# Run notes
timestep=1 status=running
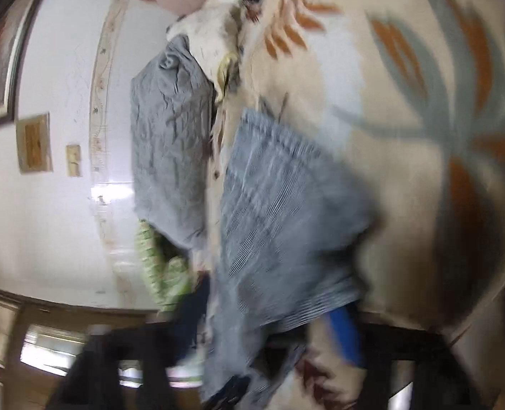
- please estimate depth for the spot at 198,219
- 25.6 inches
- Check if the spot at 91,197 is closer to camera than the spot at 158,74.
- nope
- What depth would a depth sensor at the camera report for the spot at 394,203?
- 3.1 inches
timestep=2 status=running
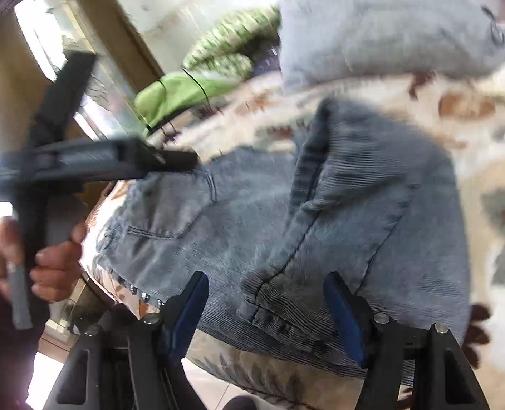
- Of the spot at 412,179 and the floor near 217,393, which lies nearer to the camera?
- the spot at 412,179
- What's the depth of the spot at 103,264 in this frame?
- 12.2 inches
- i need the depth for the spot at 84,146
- 3.5 inches
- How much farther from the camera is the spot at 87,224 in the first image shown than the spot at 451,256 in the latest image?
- 35.9 inches
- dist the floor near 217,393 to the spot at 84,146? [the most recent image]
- 27.5 inches
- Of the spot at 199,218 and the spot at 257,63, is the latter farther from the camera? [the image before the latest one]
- nope
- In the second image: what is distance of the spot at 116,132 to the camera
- 37.3 inches
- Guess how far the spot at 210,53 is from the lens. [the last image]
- 23.4 inches
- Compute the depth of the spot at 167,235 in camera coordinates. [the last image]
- 9.8 inches
